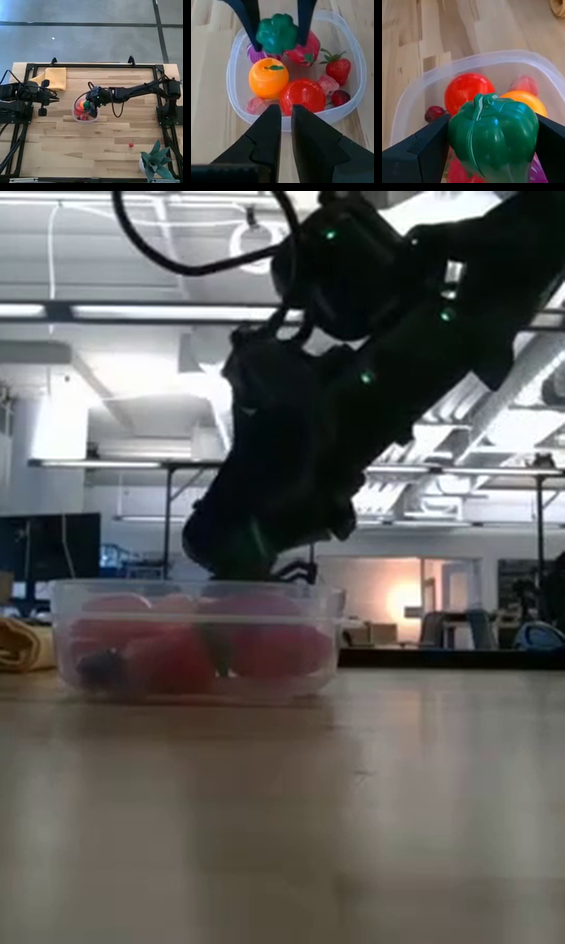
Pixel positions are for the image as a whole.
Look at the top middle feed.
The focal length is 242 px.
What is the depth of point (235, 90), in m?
0.358
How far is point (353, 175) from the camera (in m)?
0.049
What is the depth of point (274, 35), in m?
0.255
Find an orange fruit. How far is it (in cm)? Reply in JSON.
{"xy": [269, 78], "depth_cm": 29.3}
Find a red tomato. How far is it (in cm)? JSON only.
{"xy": [302, 97], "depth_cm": 27.7}
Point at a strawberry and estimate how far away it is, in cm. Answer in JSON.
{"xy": [338, 68], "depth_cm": 30.3}
